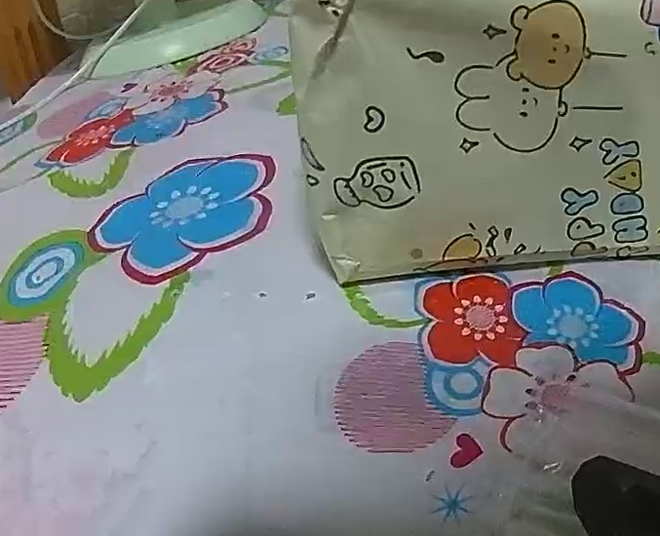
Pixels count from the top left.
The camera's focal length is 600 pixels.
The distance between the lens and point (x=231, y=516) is 13.5cm.
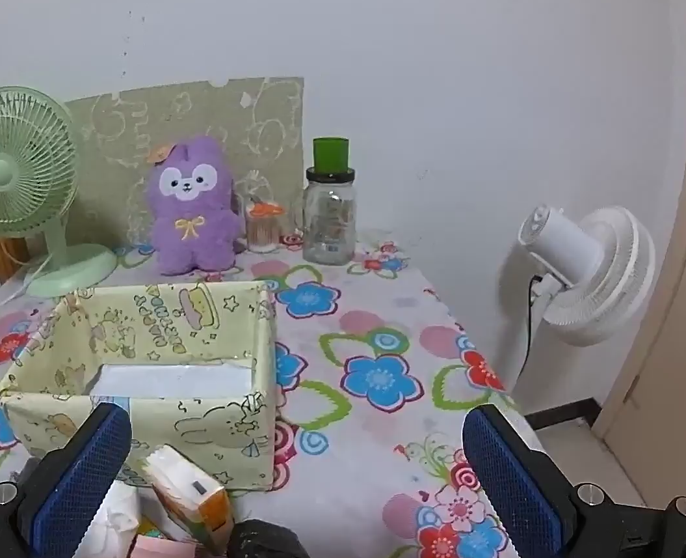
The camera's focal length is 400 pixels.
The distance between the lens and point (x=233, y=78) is 58.2cm.
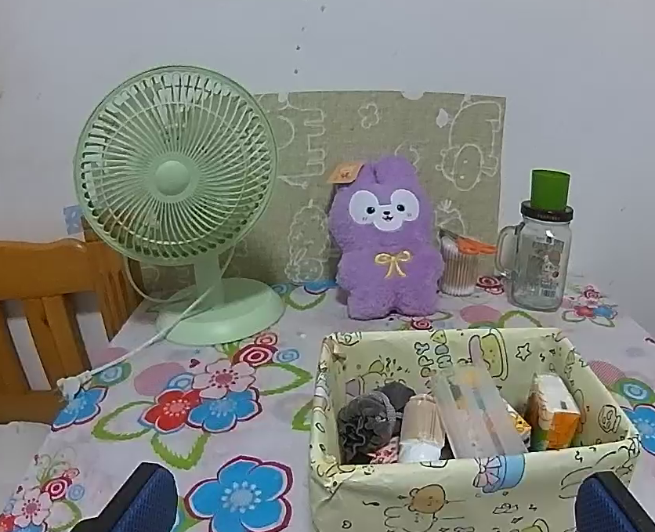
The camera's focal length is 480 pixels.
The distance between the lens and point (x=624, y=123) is 65.3cm.
